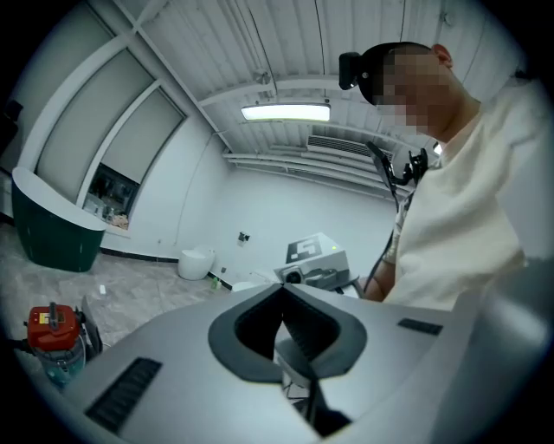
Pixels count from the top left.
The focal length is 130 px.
camera depth of the point at x=279, y=241 - 2.26 metres
the point at x=172, y=190 compared to the point at x=267, y=171, nearer - The point at x=172, y=190
Euclidean the point at x=332, y=159–the point at x=262, y=126 - 1.34 metres
camera range to the point at x=332, y=159 - 1.87 metres
sensor-to-point at x=209, y=125 distance - 2.07 metres
depth reading for the point at x=300, y=205 - 2.36 metres
depth of the point at x=262, y=126 - 2.01 metres
